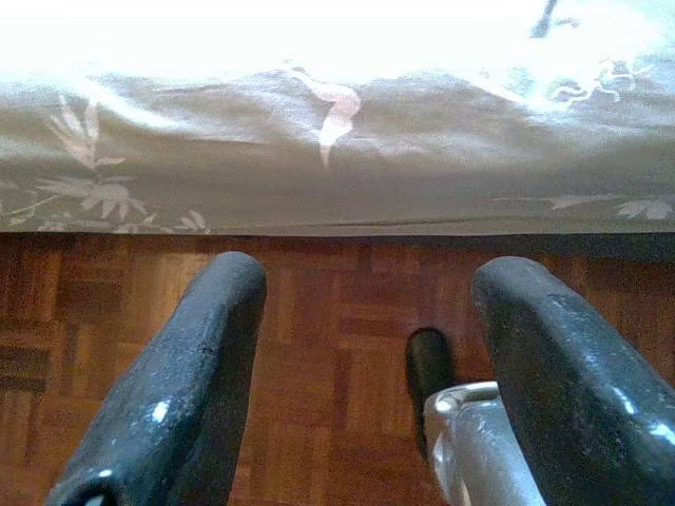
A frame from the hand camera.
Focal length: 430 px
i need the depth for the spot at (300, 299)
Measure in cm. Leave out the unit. 69.9
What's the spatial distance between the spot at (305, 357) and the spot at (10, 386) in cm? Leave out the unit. 55.2
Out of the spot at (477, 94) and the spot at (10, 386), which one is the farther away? spot at (10, 386)
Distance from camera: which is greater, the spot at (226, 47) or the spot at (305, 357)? spot at (305, 357)
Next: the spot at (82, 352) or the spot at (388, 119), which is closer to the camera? spot at (388, 119)
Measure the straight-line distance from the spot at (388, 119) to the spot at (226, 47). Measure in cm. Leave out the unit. 11.8
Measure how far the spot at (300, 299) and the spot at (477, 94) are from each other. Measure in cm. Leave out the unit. 49.3
